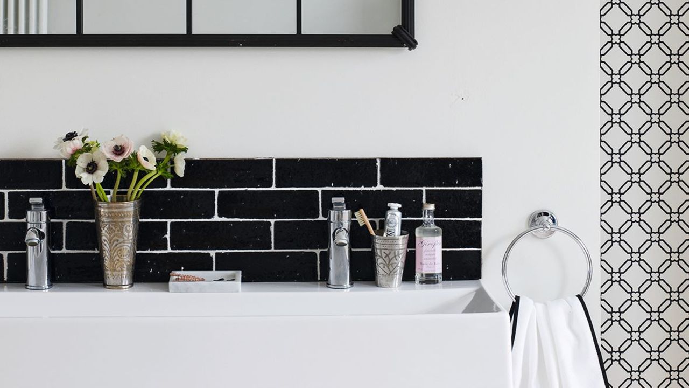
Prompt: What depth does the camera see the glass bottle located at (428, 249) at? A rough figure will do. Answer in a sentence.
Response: The estimated depth of the glass bottle located at (428, 249) from the camera is 168 cm.

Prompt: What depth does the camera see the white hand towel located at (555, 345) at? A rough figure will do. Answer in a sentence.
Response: The estimated depth of the white hand towel located at (555, 345) from the camera is 160 cm.

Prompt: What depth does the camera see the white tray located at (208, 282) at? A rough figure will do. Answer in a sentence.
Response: The estimated depth of the white tray located at (208, 282) from the camera is 165 cm.

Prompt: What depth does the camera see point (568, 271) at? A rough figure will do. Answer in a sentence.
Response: The estimated depth of point (568, 271) from the camera is 175 cm.

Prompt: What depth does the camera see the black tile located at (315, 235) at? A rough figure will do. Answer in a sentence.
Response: The estimated depth of the black tile located at (315, 235) from the camera is 173 cm.

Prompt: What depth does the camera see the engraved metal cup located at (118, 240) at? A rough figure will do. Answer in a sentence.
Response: The estimated depth of the engraved metal cup located at (118, 240) from the camera is 164 cm.

